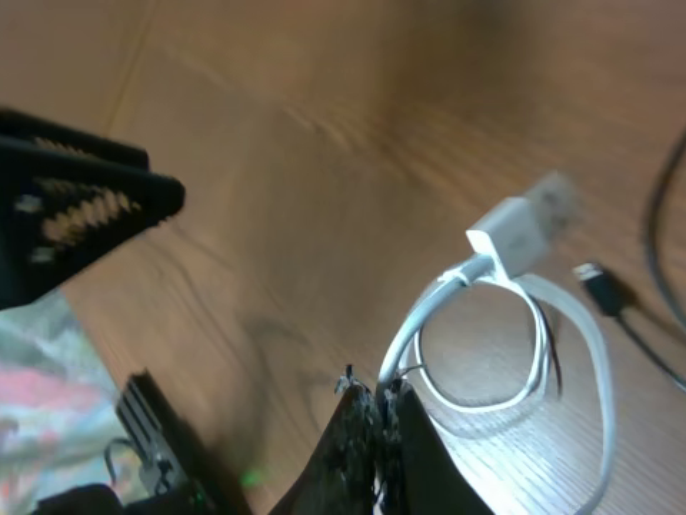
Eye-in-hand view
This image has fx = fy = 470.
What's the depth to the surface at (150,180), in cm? Estimated at 21.3 centimeters.
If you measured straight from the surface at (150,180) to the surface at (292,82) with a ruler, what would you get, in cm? roughly 35.0 centimeters
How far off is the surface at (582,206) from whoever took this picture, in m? It's 0.316 meters away.
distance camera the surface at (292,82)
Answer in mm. The camera is 522 millimeters from the surface at (292,82).
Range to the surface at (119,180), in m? The depth is 0.202 meters.
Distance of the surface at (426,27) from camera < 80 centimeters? Yes.
